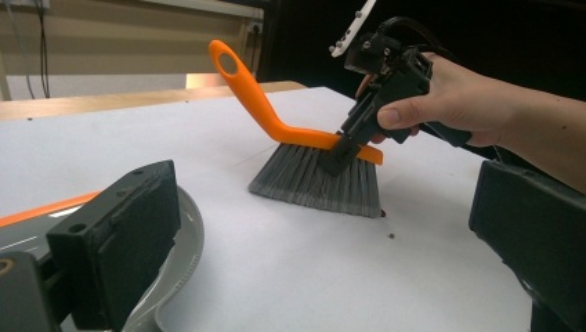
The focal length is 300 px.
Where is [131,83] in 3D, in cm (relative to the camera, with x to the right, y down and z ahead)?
(-83.6, -42.8, 154.9)

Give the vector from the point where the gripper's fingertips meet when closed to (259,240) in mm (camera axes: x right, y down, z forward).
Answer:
(-39, 62, 149)

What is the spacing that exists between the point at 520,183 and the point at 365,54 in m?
0.22

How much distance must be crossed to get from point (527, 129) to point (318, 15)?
1163 millimetres

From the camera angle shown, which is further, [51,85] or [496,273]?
[51,85]

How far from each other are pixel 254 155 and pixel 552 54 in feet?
2.66

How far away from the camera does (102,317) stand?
6.0 centimetres

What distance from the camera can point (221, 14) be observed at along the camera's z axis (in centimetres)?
168.4

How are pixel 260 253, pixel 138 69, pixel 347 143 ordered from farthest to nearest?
pixel 138 69 > pixel 347 143 > pixel 260 253

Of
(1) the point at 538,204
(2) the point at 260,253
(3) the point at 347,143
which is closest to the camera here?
(1) the point at 538,204

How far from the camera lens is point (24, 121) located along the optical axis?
1.095ft

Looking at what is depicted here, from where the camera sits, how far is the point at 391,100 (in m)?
0.27

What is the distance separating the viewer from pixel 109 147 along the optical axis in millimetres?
326

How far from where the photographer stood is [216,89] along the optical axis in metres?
0.63

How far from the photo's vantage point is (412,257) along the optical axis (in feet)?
0.94

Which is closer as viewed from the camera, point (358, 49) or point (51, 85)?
point (358, 49)

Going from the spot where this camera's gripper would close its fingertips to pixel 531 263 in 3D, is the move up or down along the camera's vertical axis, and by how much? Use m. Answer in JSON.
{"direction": "down", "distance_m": 0.022}

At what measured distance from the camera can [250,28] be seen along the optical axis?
6.041ft

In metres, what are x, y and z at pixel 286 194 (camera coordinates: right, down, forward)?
(-0.007, 0.029, 0.314)

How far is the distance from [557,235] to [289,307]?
0.18m

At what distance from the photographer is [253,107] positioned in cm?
29.2

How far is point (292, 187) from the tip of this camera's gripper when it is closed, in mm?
204

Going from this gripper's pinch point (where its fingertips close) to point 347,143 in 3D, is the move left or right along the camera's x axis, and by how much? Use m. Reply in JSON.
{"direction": "right", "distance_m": 0.043}

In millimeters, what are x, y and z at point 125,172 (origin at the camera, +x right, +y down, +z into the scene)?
(-167, 6, 296)

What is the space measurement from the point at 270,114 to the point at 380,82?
4.29 inches

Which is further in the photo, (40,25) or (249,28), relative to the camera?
(249,28)

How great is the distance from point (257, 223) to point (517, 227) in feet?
0.73
